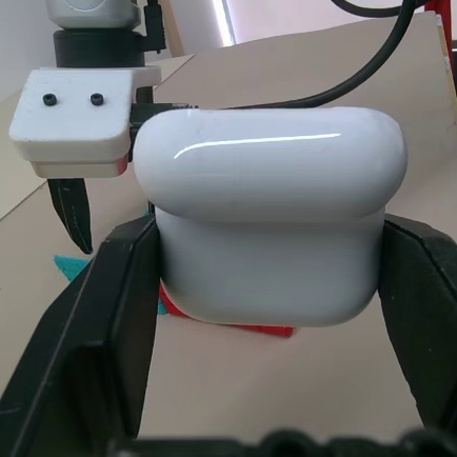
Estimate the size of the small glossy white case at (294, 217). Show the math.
Actual size ≈ 4.8 cm
Edges: (157, 219), (383, 216)
Size in pixels = √((383 − 157)² + (219 − 216)²) = 226 px
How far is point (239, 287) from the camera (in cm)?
8.9
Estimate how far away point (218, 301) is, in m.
0.091
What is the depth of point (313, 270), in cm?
8.7
